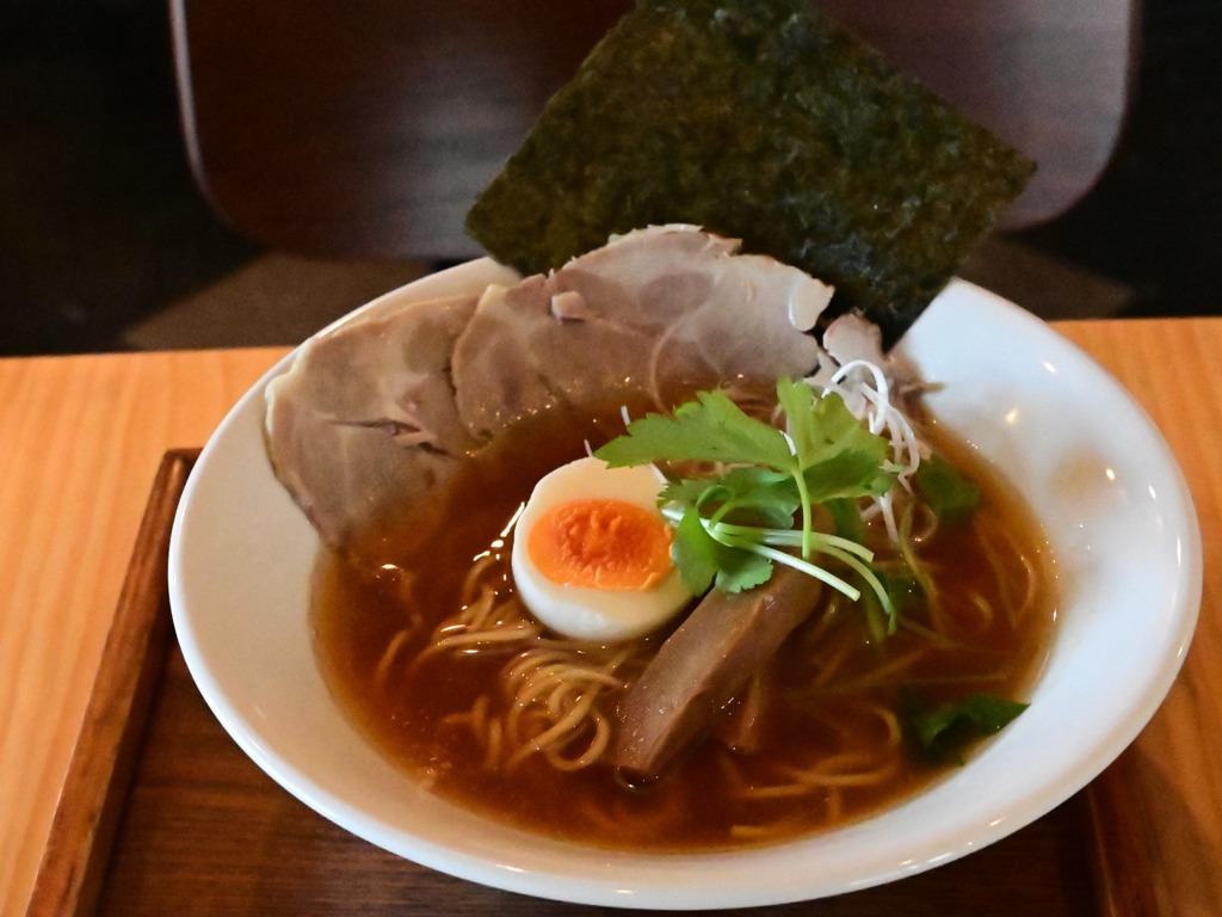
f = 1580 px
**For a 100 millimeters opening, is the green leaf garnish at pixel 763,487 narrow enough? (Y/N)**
Y

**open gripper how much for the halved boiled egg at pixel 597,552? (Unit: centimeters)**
4.6 centimeters

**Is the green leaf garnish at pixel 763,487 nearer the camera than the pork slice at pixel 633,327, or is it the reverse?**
the green leaf garnish

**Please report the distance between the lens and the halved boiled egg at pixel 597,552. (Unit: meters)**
0.395 meters

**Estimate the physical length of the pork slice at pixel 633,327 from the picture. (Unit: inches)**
4.2 inches

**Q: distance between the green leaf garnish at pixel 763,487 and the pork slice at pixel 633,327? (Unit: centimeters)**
10.2 centimeters

